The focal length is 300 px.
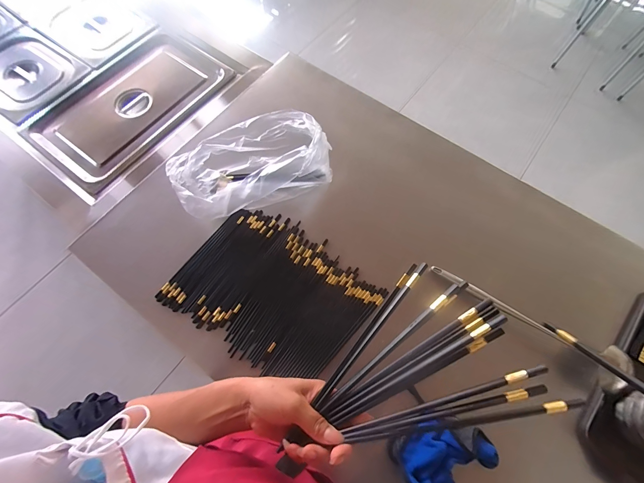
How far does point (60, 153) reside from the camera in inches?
35.50

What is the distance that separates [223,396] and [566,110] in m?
2.430

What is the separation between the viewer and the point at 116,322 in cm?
131.3

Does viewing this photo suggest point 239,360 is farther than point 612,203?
No

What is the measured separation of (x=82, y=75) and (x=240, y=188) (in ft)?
2.467

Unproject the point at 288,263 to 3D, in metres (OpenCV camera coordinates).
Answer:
(-0.073, 0.049, 0.665)

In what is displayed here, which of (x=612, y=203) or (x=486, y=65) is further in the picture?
(x=486, y=65)

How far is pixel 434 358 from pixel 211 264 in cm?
50.0

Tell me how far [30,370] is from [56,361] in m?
0.103

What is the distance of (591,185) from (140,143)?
218.4cm

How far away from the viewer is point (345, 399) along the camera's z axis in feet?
1.112

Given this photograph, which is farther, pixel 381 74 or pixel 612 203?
pixel 381 74

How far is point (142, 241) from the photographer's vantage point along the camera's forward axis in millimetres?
785

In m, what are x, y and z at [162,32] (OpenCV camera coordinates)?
(-0.545, -0.712, 1.036)

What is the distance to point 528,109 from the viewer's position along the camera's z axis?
181.0cm

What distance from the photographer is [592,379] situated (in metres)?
0.598

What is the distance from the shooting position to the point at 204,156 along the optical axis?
2.334 ft

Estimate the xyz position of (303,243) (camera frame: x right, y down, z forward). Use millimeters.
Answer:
(-41, 5, 686)

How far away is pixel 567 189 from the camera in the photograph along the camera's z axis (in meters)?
1.663

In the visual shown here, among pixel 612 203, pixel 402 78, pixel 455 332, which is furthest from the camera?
pixel 402 78

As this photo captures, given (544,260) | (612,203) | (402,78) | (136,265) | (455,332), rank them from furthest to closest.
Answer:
(402,78) → (612,203) → (136,265) → (544,260) → (455,332)

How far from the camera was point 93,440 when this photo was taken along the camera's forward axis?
22.1 cm

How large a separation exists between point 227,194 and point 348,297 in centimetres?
34.8
